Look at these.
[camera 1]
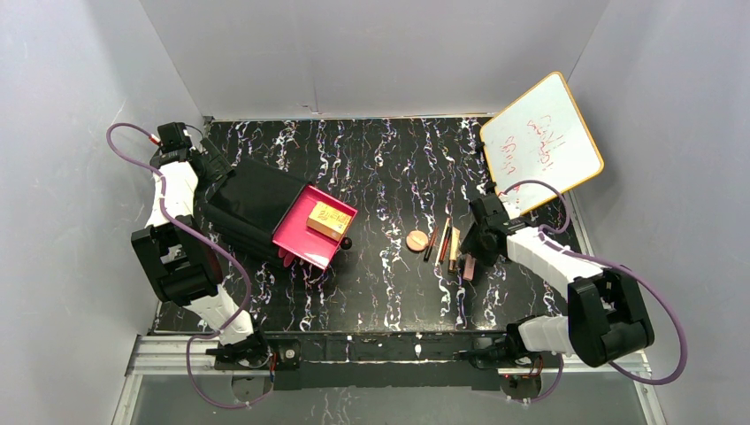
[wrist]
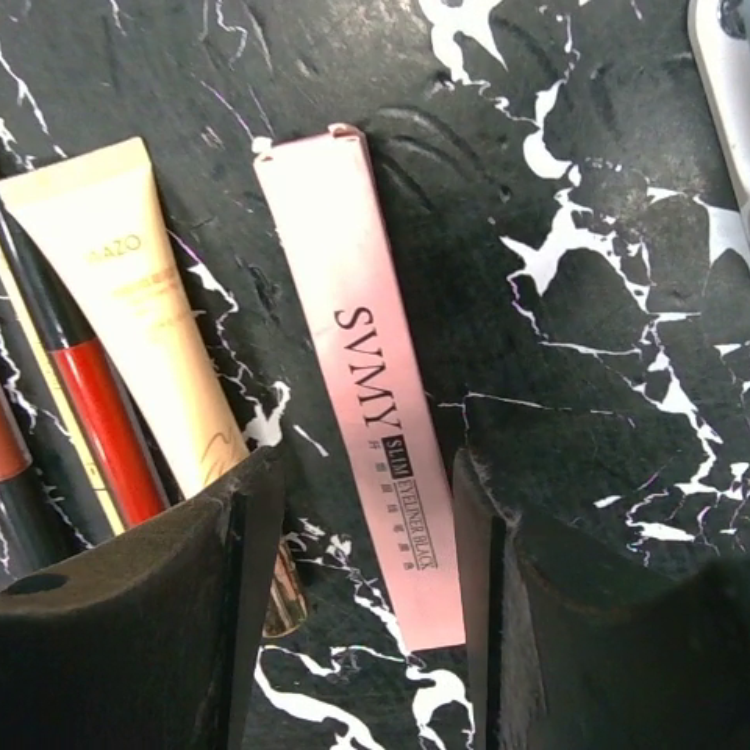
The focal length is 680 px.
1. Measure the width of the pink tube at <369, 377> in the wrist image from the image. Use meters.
0.020
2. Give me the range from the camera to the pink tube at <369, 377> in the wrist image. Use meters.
0.143
